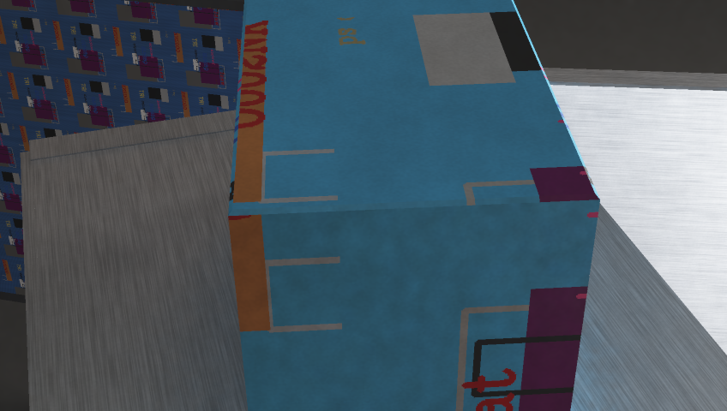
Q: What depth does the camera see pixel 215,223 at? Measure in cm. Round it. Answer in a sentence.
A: The depth is 35 cm.
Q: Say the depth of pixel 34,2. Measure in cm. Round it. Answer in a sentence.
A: The camera is 84 cm from pixel 34,2.
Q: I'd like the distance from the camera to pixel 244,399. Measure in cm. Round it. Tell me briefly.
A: Approximately 28 cm.
